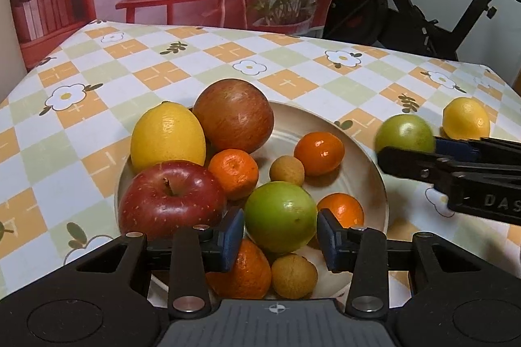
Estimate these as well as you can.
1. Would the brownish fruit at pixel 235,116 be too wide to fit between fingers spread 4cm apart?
yes
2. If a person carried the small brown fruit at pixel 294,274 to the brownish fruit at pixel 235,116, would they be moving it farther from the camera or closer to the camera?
farther
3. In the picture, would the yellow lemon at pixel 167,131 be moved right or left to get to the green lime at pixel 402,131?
right
